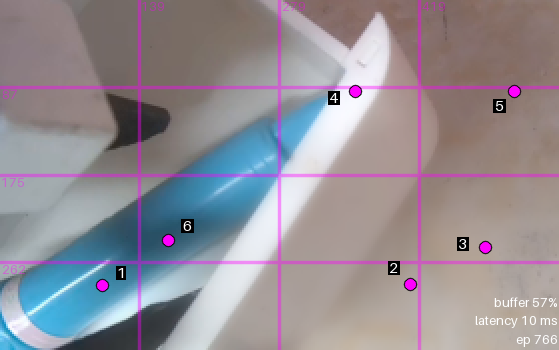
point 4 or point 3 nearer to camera point 4
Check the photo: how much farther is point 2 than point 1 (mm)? 106mm
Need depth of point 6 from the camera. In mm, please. 227mm
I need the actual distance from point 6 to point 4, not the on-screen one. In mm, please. 118mm
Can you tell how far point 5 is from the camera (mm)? 330mm
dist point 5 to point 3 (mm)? 118mm
